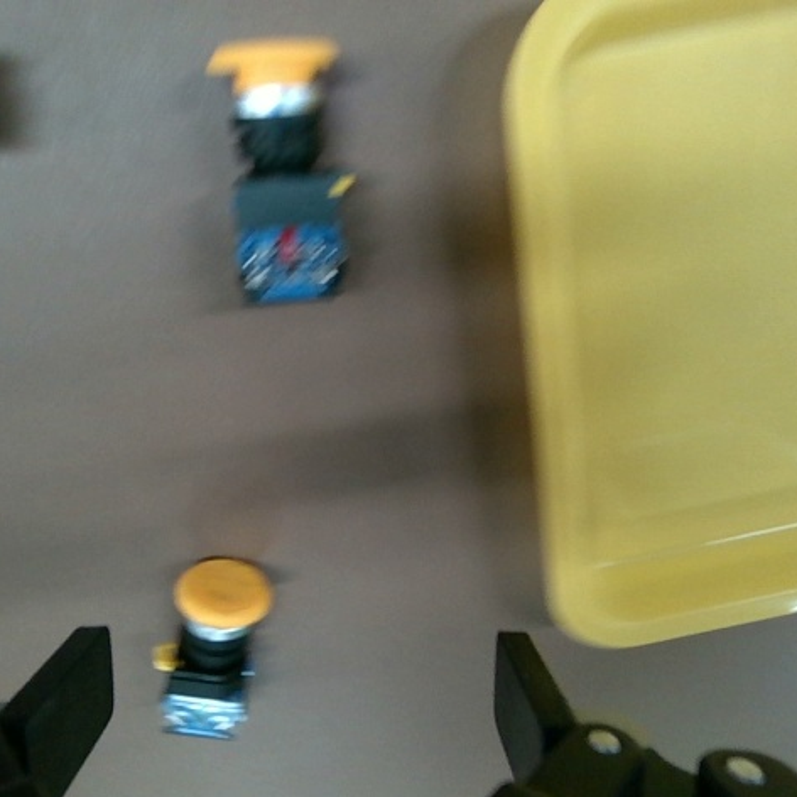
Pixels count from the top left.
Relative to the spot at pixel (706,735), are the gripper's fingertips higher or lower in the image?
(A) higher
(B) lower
A
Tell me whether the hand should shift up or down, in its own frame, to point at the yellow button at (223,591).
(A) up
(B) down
B
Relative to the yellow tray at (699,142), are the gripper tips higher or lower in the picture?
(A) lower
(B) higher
A
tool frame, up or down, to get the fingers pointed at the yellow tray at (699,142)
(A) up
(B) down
A
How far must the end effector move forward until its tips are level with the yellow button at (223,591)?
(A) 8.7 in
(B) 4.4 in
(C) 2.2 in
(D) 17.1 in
B
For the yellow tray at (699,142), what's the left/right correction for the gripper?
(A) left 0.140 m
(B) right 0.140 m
B
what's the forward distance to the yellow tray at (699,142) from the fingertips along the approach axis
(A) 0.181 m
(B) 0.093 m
B
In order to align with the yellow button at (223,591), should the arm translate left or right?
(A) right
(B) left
B
